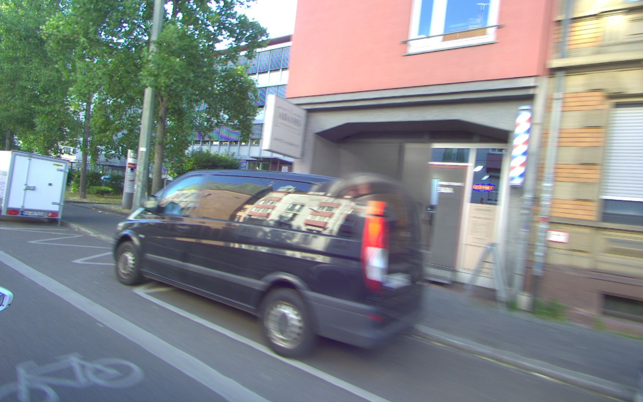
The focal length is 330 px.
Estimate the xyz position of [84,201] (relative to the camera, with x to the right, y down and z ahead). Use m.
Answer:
(-13.25, -0.44, 18.39)

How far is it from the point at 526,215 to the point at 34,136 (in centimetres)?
2687

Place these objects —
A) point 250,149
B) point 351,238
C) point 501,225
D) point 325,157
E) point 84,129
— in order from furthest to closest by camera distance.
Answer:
1. point 250,149
2. point 84,129
3. point 325,157
4. point 501,225
5. point 351,238

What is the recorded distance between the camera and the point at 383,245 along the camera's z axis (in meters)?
3.05

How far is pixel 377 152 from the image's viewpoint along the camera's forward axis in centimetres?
889

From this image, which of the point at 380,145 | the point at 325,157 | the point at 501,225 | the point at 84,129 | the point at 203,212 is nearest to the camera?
the point at 203,212

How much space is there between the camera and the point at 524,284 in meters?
6.18

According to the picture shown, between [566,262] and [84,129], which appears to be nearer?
[566,262]

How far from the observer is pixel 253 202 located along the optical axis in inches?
155

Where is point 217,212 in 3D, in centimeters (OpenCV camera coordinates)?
(-130, 4, 408)

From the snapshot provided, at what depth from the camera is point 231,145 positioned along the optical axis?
32924 millimetres

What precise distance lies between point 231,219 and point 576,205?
5832 millimetres

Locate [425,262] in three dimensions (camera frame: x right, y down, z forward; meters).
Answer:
(1.26, 0.62, 4.06)

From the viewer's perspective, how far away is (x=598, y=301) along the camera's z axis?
5503mm

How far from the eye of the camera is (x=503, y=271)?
254 inches

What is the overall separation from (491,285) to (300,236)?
5.72 meters

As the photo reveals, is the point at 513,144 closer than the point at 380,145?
Yes

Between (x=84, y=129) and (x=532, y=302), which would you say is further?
(x=84, y=129)

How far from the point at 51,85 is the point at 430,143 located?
19604mm

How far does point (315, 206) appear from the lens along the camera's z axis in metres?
3.21

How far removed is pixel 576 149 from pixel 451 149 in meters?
2.60

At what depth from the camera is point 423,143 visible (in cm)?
829

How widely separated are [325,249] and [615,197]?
5.73 meters
